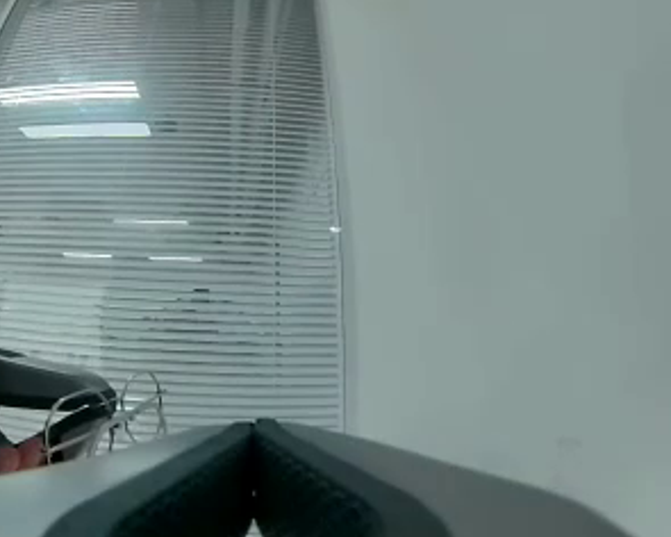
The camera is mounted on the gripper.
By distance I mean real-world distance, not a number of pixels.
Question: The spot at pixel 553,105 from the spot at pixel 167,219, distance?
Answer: roughly 75.7 cm

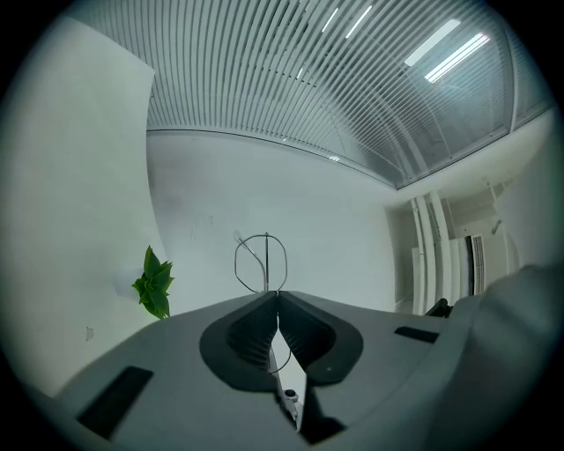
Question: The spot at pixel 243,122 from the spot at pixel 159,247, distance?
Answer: roughly 66.9 cm

